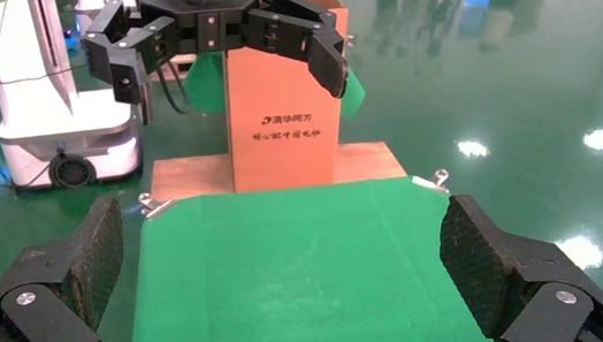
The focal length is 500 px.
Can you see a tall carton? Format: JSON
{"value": true}
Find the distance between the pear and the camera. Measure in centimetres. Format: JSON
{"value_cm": null}
